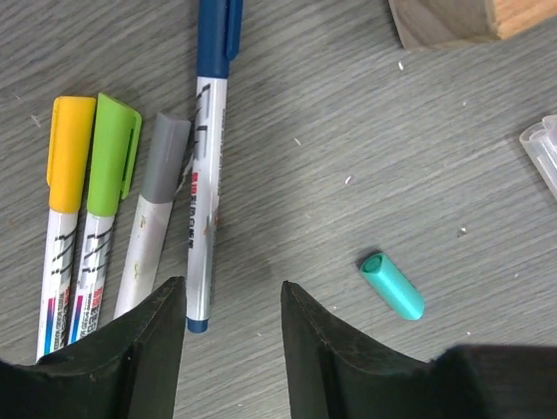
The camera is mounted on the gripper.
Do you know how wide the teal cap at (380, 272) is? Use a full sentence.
The true width of the teal cap at (380, 272) is 1.2cm.

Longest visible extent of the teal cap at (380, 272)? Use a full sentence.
Taking its longest dimension, the teal cap at (380, 272) measures about 3.3cm.

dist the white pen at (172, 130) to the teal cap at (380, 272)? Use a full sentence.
distance from the white pen at (172, 130) to the teal cap at (380, 272) is roughly 9.5cm

